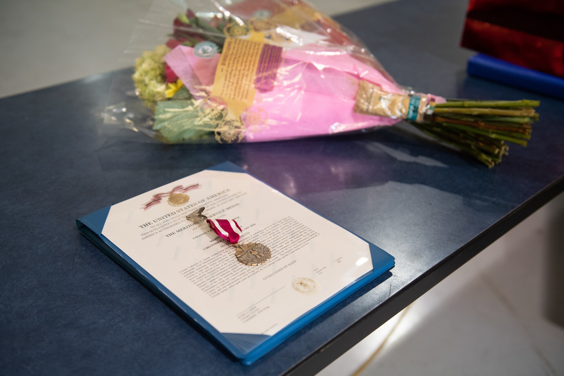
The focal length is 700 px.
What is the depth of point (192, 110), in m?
0.983
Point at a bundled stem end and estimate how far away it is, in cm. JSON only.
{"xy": [481, 126], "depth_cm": 99.0}
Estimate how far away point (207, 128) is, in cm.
99.3
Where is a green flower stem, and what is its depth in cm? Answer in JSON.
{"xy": [490, 104], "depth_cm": 98.8}
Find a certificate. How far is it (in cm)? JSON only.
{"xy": [216, 263], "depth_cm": 77.3}
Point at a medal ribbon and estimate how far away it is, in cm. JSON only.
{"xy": [226, 229], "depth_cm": 80.7}
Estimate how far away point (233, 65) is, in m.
0.984
